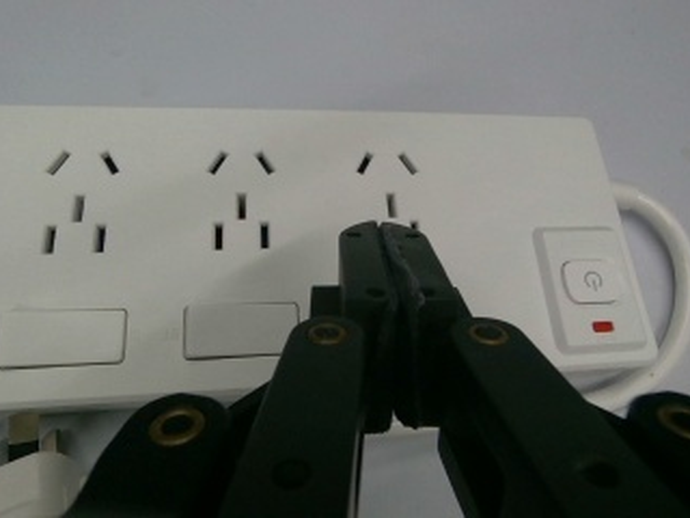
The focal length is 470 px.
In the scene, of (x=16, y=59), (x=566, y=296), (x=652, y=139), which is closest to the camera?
(x=566, y=296)

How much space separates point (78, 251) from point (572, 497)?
12.4 cm

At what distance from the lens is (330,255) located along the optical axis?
0.130m

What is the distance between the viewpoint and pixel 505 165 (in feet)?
0.485

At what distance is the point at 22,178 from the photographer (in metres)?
0.129

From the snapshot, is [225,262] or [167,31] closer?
[225,262]

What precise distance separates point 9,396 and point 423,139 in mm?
131

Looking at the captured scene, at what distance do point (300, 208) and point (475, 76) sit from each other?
0.104 meters

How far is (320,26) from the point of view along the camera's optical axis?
0.186 m

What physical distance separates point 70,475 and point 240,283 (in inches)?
2.29

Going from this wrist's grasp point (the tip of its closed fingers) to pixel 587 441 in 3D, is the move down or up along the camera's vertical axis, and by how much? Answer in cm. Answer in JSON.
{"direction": "down", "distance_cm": 1.8}

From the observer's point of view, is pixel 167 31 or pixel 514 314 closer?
pixel 514 314

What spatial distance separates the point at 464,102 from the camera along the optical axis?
18.4 cm

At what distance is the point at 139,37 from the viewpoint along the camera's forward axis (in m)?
0.174

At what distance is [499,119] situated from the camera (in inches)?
6.05

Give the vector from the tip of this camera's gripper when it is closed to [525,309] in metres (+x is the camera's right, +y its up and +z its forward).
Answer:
(0.041, -0.012, 0.021)

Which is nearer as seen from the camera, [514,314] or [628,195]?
[514,314]

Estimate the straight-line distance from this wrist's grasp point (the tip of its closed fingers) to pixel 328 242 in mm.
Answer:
26

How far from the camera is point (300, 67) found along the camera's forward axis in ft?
0.586

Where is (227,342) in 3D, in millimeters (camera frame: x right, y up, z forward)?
(-30, -21, 119)

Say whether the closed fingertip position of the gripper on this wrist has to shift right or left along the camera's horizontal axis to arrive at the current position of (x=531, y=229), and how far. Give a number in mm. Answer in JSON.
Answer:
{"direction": "right", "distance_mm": 46}

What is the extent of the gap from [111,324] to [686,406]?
4.64 inches

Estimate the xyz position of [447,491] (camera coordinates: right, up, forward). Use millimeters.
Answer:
(30, -68, 136)

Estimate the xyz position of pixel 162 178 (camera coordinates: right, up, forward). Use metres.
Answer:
(-0.052, 0.023, 0.133)

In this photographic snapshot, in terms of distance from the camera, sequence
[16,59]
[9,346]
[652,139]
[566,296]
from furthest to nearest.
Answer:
[652,139] > [16,59] > [566,296] > [9,346]

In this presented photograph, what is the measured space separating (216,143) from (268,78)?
50 millimetres

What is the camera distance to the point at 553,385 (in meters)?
0.061
